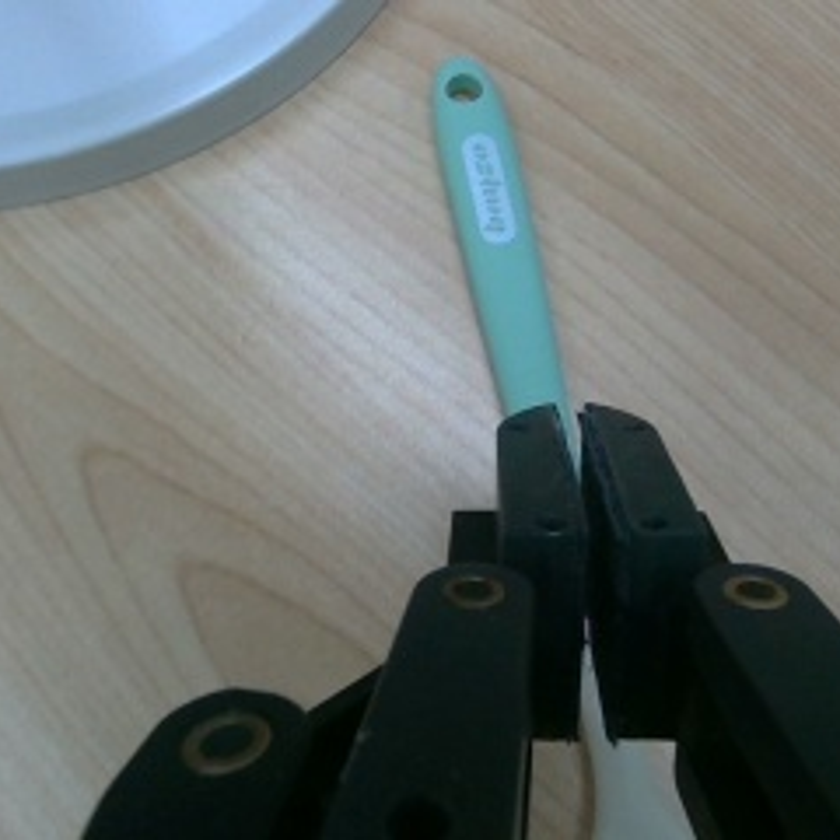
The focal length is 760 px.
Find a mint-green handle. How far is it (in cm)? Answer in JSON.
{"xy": [474, 145], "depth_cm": 15.4}
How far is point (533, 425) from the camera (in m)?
0.101
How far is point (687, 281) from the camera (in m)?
0.156
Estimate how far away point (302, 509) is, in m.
0.139
